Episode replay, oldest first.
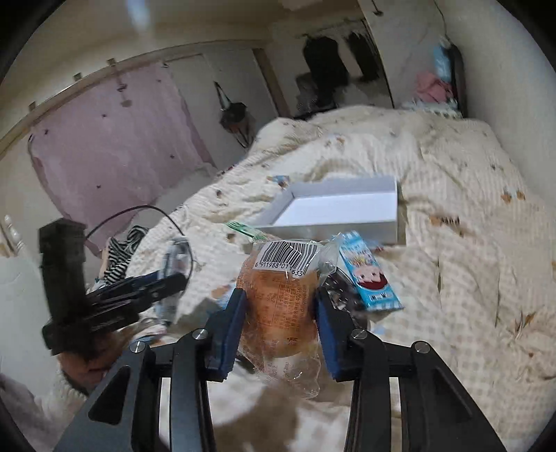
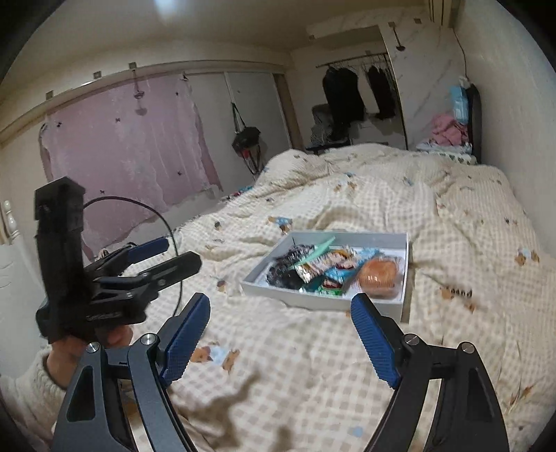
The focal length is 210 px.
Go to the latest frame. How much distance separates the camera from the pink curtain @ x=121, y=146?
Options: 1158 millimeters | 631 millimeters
1158 millimeters

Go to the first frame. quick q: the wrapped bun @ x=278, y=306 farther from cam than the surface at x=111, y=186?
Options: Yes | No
No

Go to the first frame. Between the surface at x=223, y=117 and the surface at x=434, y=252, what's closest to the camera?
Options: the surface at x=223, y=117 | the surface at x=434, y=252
the surface at x=434, y=252

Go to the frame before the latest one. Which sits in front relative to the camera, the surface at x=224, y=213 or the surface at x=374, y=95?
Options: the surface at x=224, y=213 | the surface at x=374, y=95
the surface at x=224, y=213

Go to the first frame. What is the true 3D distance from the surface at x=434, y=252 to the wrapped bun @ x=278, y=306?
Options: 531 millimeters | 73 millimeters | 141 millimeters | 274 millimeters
274 millimeters

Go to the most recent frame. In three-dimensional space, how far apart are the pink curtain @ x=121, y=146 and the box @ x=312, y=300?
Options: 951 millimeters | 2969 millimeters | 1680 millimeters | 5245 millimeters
1680 millimeters

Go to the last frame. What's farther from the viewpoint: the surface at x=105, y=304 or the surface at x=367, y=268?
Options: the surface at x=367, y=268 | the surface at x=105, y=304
the surface at x=367, y=268

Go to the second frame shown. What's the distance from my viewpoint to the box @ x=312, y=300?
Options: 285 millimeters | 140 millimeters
285 millimeters

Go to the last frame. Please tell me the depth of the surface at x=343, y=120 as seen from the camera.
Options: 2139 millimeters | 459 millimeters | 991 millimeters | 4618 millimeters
2139 millimeters

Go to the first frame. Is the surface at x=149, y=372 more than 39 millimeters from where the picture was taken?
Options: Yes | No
Yes

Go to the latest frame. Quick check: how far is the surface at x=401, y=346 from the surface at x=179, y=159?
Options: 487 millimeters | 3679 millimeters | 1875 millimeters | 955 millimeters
1875 millimeters

